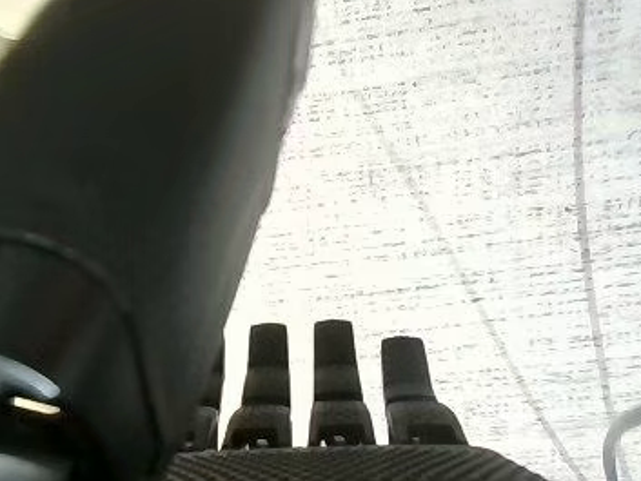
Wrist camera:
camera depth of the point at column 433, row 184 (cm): 58
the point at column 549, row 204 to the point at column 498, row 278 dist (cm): 8
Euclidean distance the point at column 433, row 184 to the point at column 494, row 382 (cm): 22
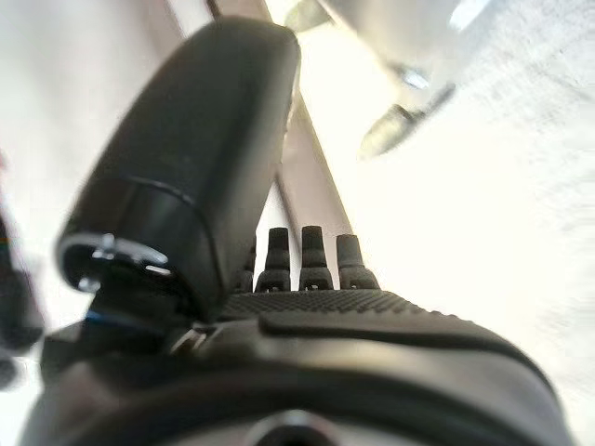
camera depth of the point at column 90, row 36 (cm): 34
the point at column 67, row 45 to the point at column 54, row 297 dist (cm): 31
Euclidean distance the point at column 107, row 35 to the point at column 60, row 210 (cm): 22
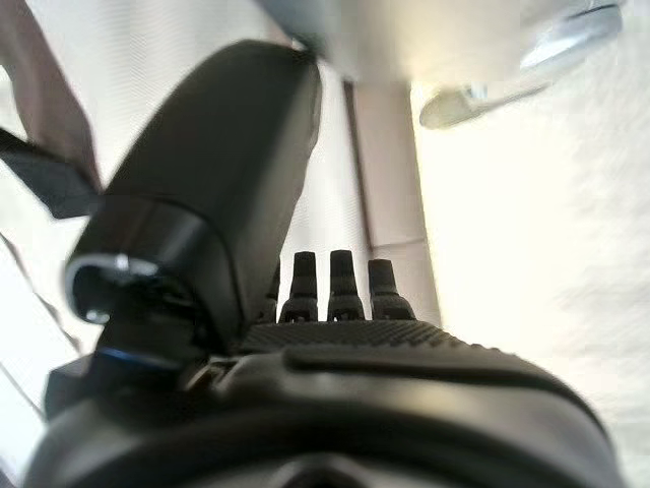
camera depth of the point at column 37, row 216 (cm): 46
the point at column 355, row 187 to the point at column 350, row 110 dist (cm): 10
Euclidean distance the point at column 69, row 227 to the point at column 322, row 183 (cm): 37
